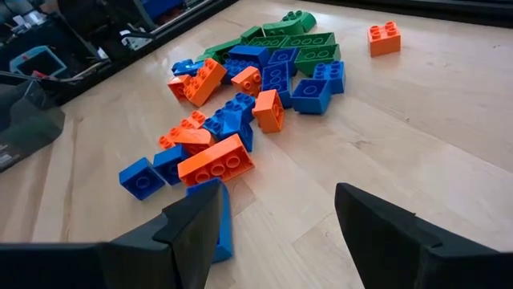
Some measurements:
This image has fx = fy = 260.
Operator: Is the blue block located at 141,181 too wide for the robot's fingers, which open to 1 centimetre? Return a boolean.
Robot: true
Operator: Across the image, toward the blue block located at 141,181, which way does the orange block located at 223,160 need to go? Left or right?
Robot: left
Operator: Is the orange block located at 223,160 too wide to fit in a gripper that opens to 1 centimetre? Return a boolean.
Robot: true
